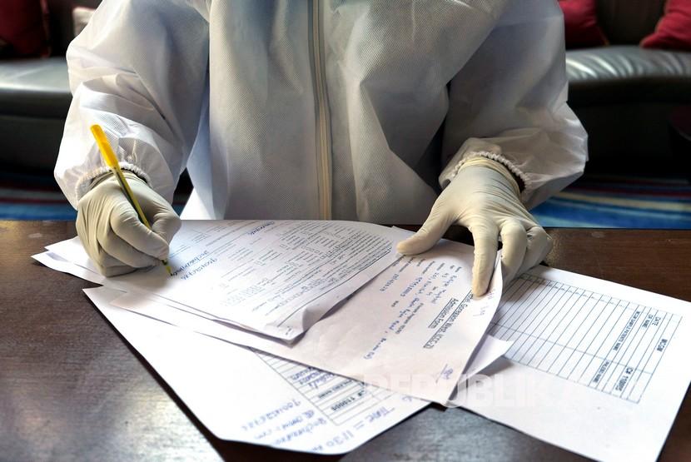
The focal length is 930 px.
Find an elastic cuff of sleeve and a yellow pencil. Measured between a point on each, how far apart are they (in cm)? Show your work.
Elastic cuff of sleeve: pixel (497, 160), depth ≈ 79.4 cm
Yellow pencil: pixel (121, 176), depth ≈ 68.7 cm
Difference in the image plane ≈ 29.6 cm
Depth difference = 79.4 - 68.7 = 10.7 cm
Distance = sqrt(difference in the image plane^2 + depth difference^2) = sqrt(29.6^2 + 10.7^2) = 31.5 cm
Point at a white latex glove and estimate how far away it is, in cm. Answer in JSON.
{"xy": [485, 222], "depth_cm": 68.3}
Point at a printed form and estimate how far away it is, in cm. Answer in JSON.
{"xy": [376, 323], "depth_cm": 60.3}
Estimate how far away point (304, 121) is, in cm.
84.4
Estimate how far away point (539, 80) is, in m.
0.830
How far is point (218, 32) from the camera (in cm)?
79.8
